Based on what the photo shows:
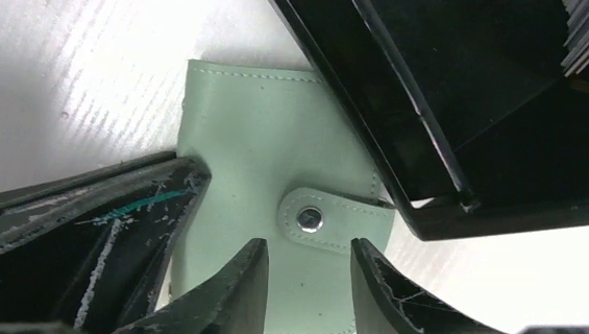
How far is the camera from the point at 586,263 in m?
0.198

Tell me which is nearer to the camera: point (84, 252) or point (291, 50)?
point (84, 252)

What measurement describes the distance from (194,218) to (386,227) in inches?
2.87

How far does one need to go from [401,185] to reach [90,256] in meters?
0.096

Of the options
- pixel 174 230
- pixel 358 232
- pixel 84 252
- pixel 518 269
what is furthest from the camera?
pixel 518 269

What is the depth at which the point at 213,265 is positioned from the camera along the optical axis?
168mm

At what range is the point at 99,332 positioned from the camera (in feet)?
0.425

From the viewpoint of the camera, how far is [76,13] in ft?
0.511

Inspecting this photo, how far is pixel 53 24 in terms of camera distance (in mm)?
155

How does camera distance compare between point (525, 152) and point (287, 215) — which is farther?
point (287, 215)

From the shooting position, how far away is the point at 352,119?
0.143 m

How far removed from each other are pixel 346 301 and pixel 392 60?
0.098 m

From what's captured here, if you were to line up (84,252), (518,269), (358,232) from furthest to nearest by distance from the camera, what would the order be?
1. (518,269)
2. (358,232)
3. (84,252)

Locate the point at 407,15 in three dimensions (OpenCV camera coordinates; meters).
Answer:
(0.041, -0.055, 0.166)

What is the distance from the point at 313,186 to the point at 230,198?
0.030 meters

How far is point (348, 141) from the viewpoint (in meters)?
0.166

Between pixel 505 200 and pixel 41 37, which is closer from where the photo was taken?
pixel 505 200

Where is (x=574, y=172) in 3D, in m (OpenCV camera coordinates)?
(0.079, 0.002, 0.123)

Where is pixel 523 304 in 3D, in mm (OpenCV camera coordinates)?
(105, 63, 198)

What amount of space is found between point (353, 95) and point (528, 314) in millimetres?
141

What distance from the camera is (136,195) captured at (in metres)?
0.136

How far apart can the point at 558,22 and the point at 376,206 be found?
9.8 centimetres

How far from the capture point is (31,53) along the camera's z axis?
6.16 inches
